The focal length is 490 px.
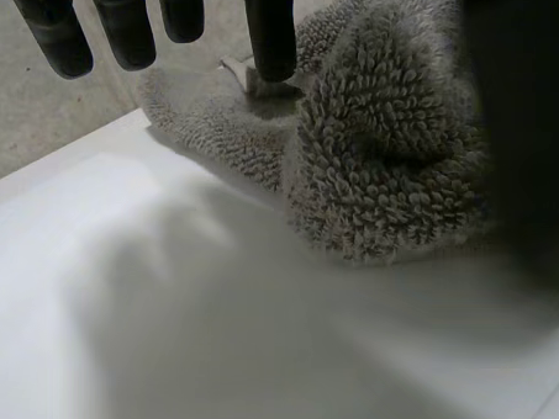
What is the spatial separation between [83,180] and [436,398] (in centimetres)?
35.3

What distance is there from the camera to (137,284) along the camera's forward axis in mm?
289

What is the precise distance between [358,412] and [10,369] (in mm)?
184

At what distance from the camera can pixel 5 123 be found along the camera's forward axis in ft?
1.64

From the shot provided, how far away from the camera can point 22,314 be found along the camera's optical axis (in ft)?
0.96

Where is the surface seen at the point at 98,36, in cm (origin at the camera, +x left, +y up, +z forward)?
(20.3, 19.4, 53.2)

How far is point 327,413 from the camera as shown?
19.3cm

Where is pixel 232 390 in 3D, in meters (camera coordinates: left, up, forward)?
(0.020, -0.078, 0.212)

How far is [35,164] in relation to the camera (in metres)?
0.51

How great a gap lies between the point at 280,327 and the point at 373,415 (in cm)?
6.4

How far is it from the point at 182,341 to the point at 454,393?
128 mm

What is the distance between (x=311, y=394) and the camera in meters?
0.20

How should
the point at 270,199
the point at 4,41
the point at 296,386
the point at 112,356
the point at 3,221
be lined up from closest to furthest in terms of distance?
the point at 296,386 < the point at 112,356 < the point at 270,199 < the point at 3,221 < the point at 4,41

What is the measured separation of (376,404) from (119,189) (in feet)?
0.93

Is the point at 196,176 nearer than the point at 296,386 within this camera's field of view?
No

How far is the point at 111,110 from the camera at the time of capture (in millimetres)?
557

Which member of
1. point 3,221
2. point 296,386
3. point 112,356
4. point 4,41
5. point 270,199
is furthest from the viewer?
point 4,41

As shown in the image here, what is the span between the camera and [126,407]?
8.56 inches

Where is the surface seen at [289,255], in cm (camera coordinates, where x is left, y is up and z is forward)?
(-0.6, -2.6, 27.8)

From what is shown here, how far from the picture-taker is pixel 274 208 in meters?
0.32

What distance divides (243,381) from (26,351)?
5.14 inches

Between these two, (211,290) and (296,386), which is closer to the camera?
(296,386)

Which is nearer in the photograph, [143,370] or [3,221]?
[143,370]
